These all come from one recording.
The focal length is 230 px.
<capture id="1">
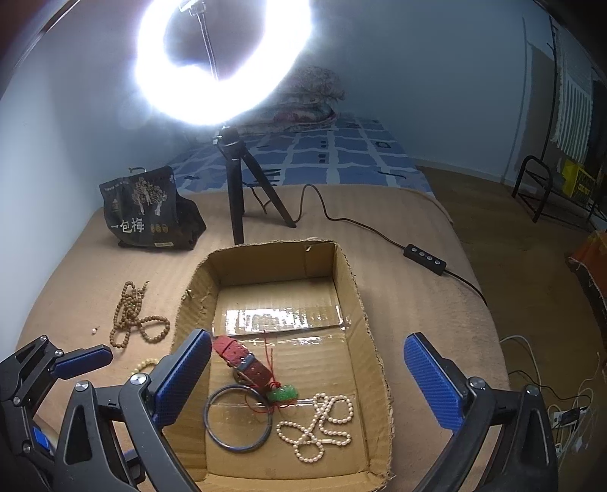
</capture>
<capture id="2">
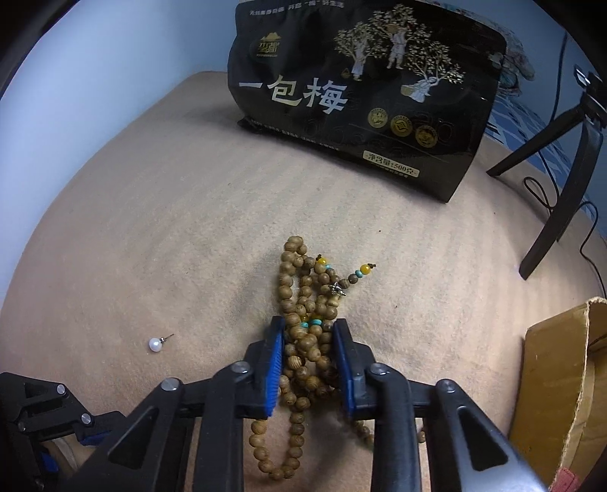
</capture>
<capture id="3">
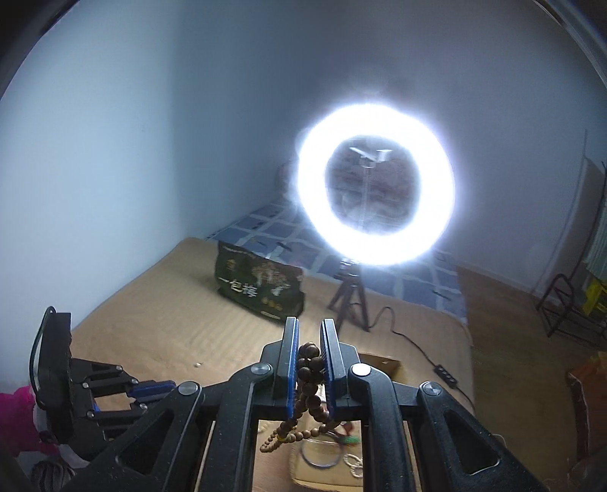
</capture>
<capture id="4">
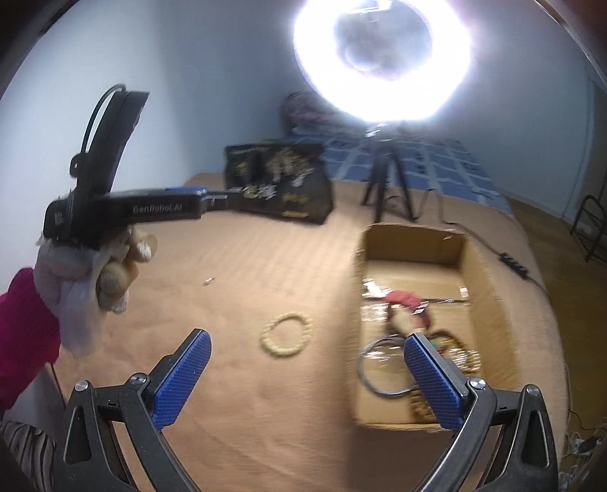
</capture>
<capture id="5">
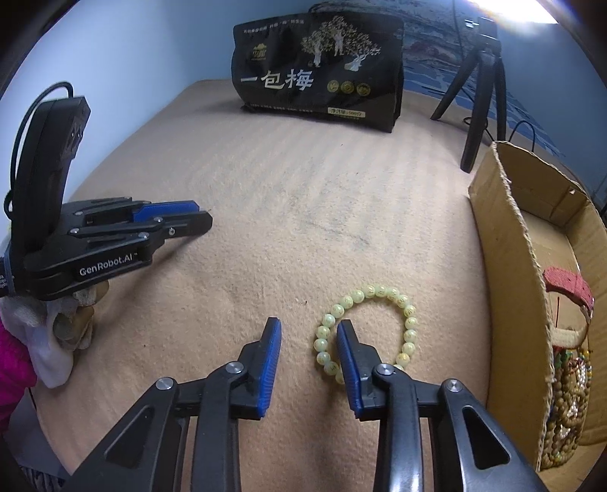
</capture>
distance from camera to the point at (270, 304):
142 millimeters.
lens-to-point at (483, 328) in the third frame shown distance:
1020 millimeters.
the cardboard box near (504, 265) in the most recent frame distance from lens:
103 millimeters.
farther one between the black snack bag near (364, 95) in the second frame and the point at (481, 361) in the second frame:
The black snack bag near (364, 95) in the second frame.
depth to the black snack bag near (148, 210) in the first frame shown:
349 millimeters.
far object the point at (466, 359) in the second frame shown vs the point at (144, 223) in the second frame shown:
The point at (144, 223) in the second frame shown.
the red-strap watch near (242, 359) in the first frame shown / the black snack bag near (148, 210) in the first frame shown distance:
339 millimeters.
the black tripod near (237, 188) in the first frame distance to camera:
319 millimeters.
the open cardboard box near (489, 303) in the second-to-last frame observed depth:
219 millimeters.
